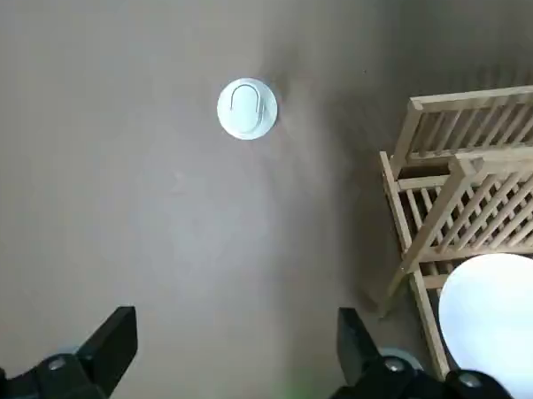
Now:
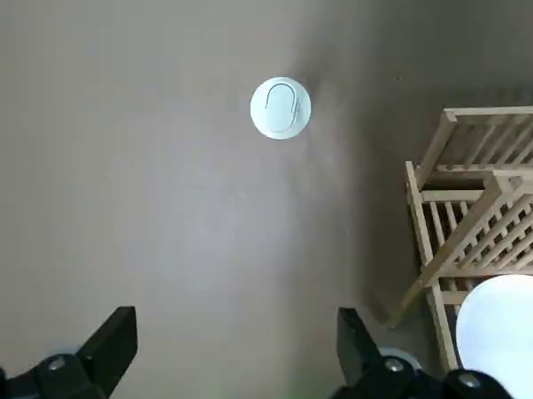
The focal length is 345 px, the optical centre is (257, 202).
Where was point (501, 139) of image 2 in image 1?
[468, 123]
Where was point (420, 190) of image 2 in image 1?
[396, 179]
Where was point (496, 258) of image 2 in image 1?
[472, 238]
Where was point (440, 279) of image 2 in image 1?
[420, 264]
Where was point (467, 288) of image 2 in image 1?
[447, 271]
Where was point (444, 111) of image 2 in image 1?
[411, 100]
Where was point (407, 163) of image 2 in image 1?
[381, 153]
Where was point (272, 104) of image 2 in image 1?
[236, 106]
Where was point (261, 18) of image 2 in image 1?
[225, 21]
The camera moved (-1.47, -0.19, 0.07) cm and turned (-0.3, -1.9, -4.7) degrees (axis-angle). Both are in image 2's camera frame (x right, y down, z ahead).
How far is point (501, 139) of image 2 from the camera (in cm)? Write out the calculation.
Same point in image 1: (468, 123)
Lens distortion: small
With the camera's turn undone = (468, 123) rotated by (0.3, 1.9, 4.7) degrees = (490, 138)
Disparity in x = 490 - 501 = -11 px
Pixels from centre = 490 - 257 = 233 px
Depth = (focal length × move right - pixels from centre × move ahead) / disparity = (345 × (-1.47) - 233 × 0.07) / (-11) = (-507.15 - 16.31) / (-11) = -523.46 / (-11) = 47.6 cm
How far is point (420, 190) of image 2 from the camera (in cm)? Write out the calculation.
Same point in image 1: (396, 179)
Lens distortion: small
With the camera's turn undone = (396, 179) rotated by (0.3, 1.9, 4.7) degrees = (411, 189)
Disparity in x = 411 - 420 = -9 px, too small to triangulate
Estimated depth ≈ 53.6 cm
